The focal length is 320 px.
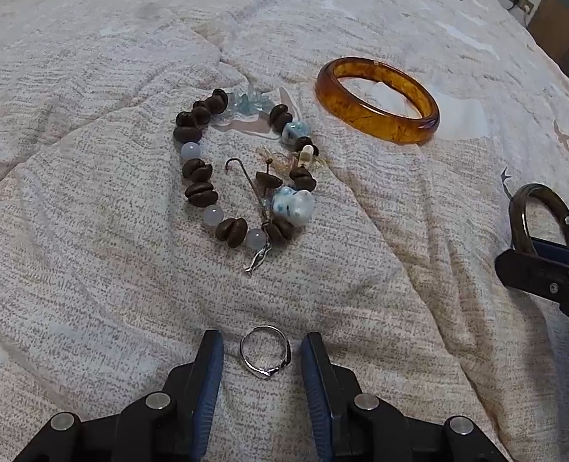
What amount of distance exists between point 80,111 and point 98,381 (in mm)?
115

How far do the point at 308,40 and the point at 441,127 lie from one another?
0.107 metres

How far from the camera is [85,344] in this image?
83mm

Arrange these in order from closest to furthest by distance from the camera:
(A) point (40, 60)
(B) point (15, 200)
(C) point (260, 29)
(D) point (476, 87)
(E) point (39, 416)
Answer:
(E) point (39, 416) → (B) point (15, 200) → (A) point (40, 60) → (C) point (260, 29) → (D) point (476, 87)

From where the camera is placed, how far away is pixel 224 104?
127 mm

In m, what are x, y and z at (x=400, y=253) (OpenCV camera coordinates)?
(0.046, 0.008, 0.121)

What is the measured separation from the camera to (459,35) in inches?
14.24

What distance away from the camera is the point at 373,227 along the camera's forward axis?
12.3cm

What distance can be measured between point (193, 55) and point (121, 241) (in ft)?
0.394

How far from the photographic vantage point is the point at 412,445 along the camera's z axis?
59mm

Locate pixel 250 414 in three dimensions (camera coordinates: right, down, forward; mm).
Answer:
(-10, 57, 88)

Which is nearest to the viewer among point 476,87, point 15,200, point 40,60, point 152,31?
point 15,200

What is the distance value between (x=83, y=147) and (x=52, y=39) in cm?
13.8

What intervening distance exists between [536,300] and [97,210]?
20.3 centimetres

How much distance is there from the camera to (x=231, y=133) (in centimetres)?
12.5

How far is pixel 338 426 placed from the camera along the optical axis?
0.067 metres

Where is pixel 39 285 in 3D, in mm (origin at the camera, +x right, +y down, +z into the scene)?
(-84, 17, 86)

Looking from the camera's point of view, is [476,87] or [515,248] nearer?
[515,248]

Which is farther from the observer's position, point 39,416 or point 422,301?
point 422,301

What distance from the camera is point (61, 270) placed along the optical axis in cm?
9.0

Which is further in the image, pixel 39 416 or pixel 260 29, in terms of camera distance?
pixel 260 29

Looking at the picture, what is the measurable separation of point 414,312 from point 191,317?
8.1 cm

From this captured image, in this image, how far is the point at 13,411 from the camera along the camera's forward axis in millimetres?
65
